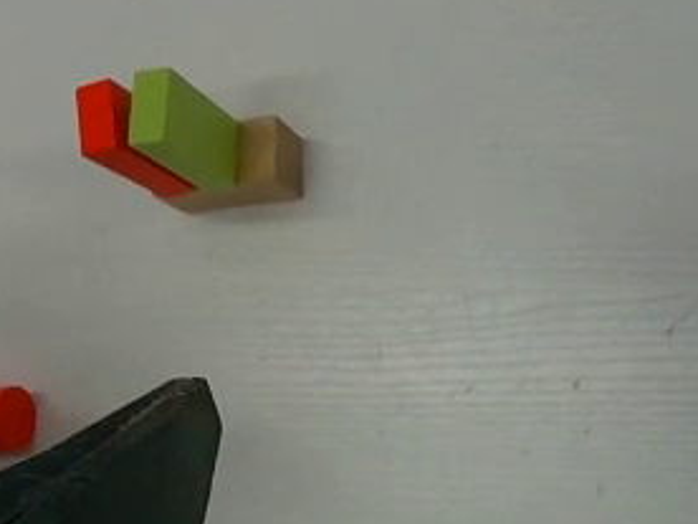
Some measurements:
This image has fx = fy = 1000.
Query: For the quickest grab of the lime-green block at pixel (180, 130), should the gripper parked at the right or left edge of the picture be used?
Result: Left.
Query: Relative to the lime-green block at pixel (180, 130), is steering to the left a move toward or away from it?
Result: Toward.
